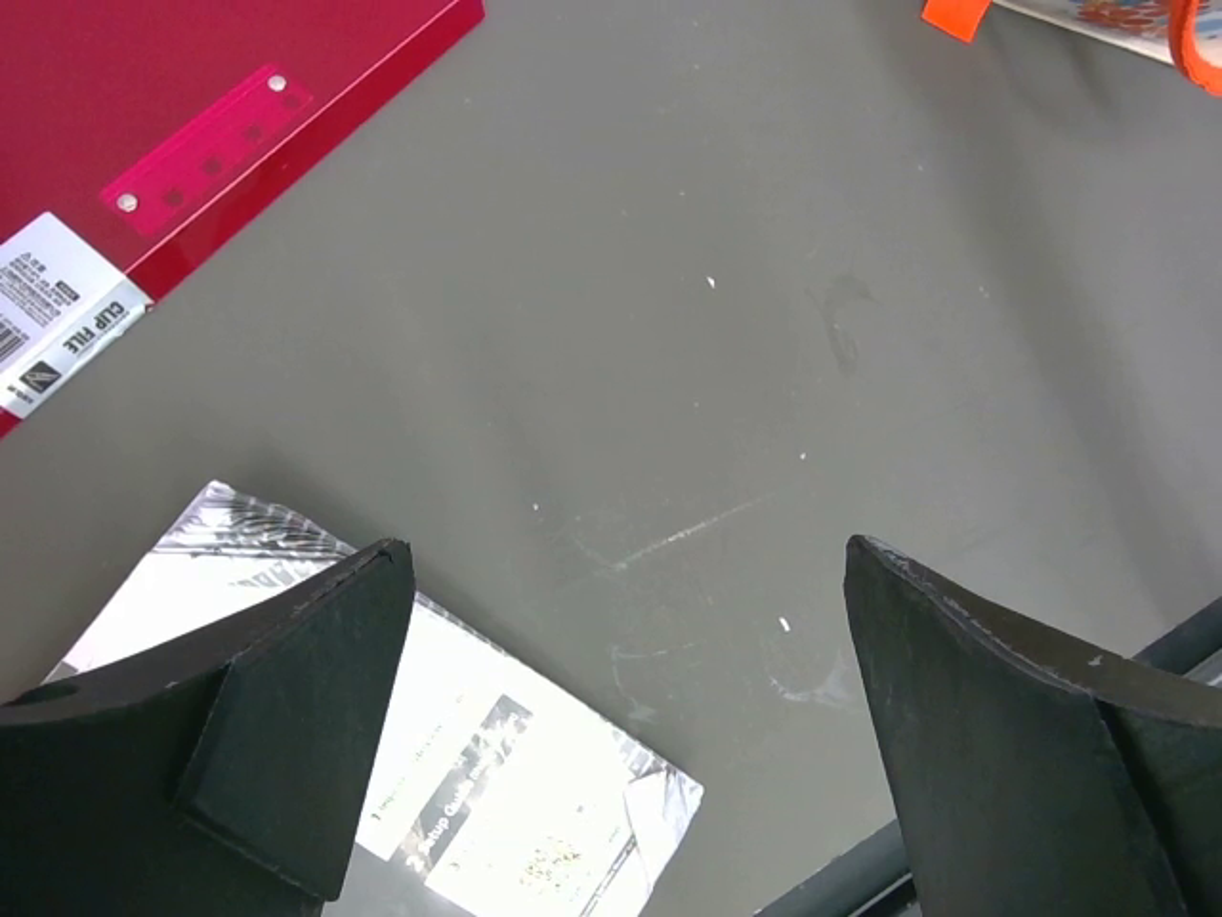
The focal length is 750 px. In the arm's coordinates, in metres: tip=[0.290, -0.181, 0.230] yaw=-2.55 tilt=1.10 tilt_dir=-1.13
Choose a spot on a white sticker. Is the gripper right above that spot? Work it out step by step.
White sticker: at (65, 300)
Going straight down, the gripper lands at: (503, 592)
Gap right in the image ≈ -0.188 m
Gap up in the image ≈ 0.115 m
Image right, in the arm's axes = (cos(yaw), sin(yaw)) = (cos(-2.55), sin(-2.55)) = (-0.830, -0.558)
Image up, in the arm's axes = (-sin(yaw), cos(yaw)) = (0.558, -0.830)
Move = gap right × image right + gap up × image up = -0.188 × (-0.830, -0.558) + 0.115 × (0.558, -0.830) = (0.220, 0.009) m
Target = tip + move = (0.290, -0.181) + (0.220, 0.009) = (0.510, -0.172) m
Distance to move = √(0.220² + 0.009²) = 0.220 m
Lined up (within 0.02 m)? 0.220 ≥ 0.02, so no
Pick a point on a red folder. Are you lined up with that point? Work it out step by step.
Red folder: at (159, 119)
Going straight down, the gripper lands at: (503, 592)
Gap right in the image ≈ -0.162 m
Gap up in the image ≈ 0.203 m
Image right, in the arm's axes = (cos(yaw), sin(yaw)) = (cos(-2.55), sin(-2.55)) = (-0.830, -0.558)
Image up, in the arm's axes = (-sin(yaw), cos(yaw)) = (0.558, -0.830)
Move = gap right × image right + gap up × image up = -0.162 × (-0.830, -0.558) + 0.203 × (0.558, -0.830) = (0.248, -0.078) m
Target = tip + move = (0.290, -0.181) + (0.248, -0.078) = (0.538, -0.259) m
Distance to move = √(0.248² + (-0.078)²) = 0.260 m
Lined up (within 0.02 m)? 0.260 ≥ 0.02, so no
